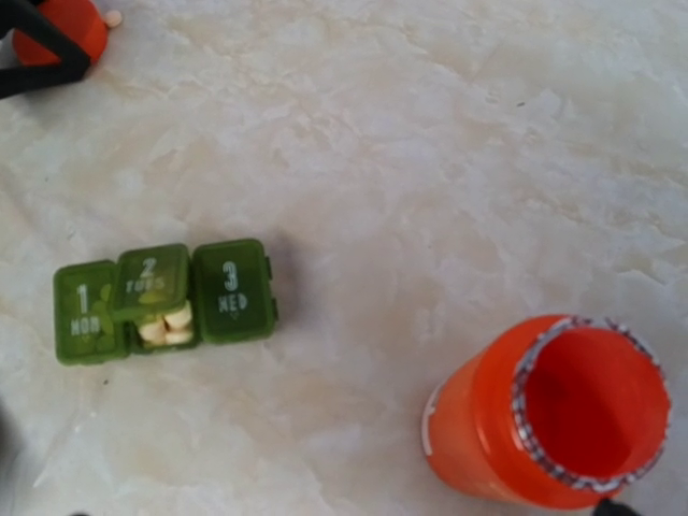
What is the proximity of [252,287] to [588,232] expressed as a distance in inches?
6.30

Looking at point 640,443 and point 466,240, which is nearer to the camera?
point 640,443

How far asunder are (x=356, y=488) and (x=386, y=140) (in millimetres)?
161

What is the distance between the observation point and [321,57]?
0.284 meters

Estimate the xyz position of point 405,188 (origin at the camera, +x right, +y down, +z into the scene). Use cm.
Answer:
(3.1, -3.3, 25.6)

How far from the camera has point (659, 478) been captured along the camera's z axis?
0.681ft

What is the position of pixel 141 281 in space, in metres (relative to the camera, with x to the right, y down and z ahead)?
(-0.072, 0.008, 0.194)

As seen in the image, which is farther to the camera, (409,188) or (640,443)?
(409,188)

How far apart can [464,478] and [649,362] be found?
7.1 centimetres

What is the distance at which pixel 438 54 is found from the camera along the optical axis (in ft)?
0.940

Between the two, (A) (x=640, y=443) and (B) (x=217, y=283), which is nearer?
(A) (x=640, y=443)

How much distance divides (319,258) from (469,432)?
0.392ft

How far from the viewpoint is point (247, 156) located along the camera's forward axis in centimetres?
26.0

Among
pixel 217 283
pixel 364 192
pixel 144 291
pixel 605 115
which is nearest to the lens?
pixel 144 291

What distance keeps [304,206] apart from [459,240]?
7.2 cm

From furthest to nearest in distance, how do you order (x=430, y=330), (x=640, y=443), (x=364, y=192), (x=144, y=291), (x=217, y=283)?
1. (x=364, y=192)
2. (x=430, y=330)
3. (x=217, y=283)
4. (x=144, y=291)
5. (x=640, y=443)

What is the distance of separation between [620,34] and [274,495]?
1.039 ft

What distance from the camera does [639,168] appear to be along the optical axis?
0.264 metres

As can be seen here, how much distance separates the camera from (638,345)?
12.6 centimetres

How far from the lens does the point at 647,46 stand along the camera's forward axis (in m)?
0.296

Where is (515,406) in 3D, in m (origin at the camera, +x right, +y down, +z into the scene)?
(0.041, 0.034, 0.120)

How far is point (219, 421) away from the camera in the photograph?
0.706 feet

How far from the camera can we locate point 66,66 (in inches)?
10.16
